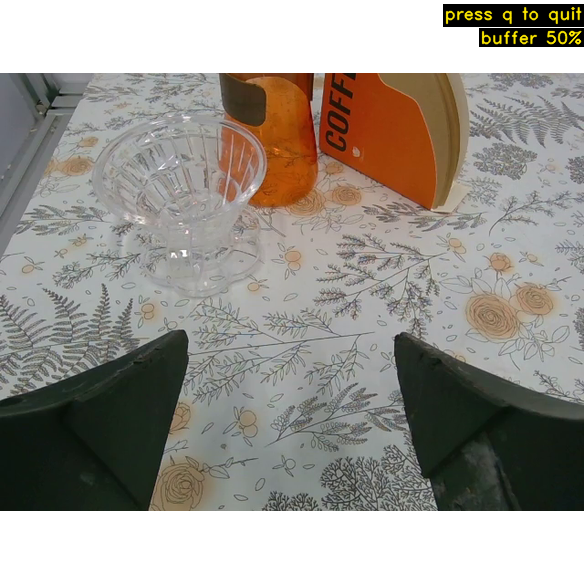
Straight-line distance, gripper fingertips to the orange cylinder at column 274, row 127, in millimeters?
183

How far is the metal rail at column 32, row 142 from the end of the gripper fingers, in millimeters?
415

